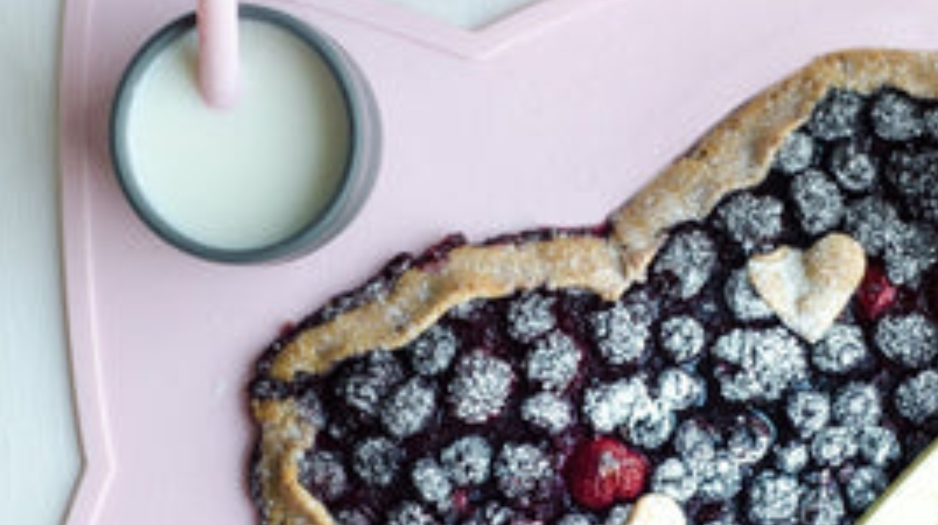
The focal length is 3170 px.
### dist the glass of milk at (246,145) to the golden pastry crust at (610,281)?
11.7 centimeters.

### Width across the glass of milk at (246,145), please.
7.9 centimeters.

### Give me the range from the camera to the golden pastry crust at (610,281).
95.8 centimeters.

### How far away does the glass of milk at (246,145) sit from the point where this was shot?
93.3 centimeters.

